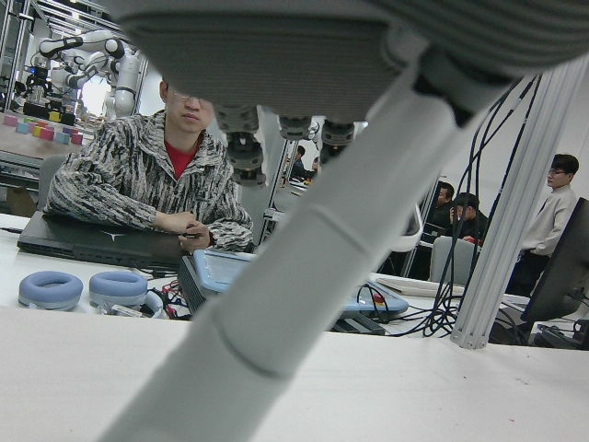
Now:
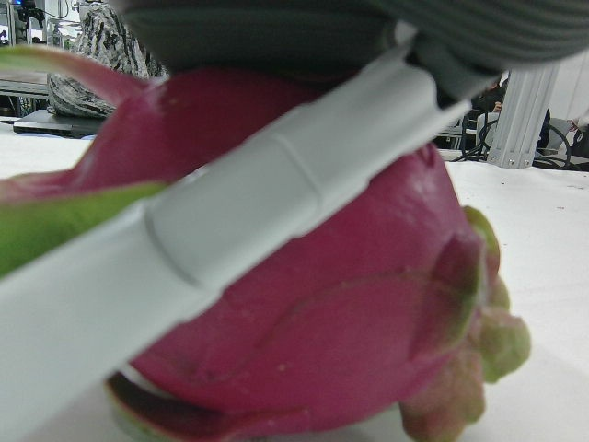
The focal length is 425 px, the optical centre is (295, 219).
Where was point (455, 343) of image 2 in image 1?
out of view
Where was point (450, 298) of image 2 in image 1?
out of view
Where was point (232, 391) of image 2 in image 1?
out of view
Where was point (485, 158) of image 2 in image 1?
[447, 329]
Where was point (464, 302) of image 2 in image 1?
out of view
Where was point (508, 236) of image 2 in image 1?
out of view
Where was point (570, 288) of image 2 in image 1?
out of view
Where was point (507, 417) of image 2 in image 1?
out of view
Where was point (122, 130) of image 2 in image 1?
out of view
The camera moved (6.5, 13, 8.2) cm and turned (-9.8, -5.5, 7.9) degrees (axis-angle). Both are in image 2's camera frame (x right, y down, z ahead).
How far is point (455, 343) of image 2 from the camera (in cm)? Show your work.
Same point in image 1: out of view, so can't triangulate
Depth by eye ~ 9.0 cm
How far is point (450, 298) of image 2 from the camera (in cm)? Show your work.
Same point in image 1: out of view, so can't triangulate
Depth by eye ~ 9.0 cm
